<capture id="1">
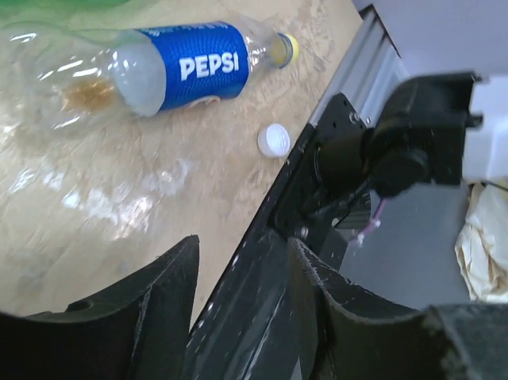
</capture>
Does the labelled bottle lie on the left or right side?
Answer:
Left
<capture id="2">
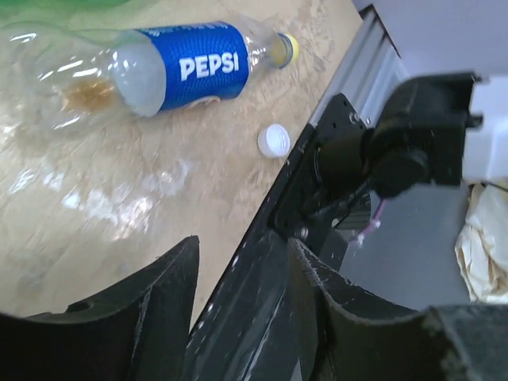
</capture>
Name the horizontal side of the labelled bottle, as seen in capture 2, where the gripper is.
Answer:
Right
